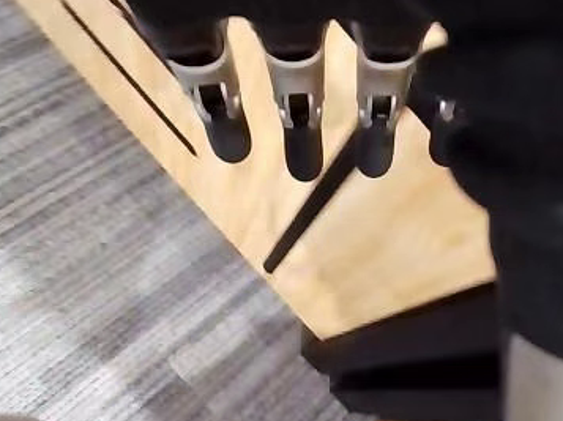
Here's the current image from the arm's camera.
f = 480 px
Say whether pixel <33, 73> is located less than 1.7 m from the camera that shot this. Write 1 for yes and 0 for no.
1
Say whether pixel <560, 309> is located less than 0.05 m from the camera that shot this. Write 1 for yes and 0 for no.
0
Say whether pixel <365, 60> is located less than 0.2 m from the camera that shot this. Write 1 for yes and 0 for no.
1
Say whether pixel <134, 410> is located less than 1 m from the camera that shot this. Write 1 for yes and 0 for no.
1
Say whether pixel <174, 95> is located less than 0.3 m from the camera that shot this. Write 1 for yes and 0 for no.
0
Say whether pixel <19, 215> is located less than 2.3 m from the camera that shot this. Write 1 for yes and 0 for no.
1
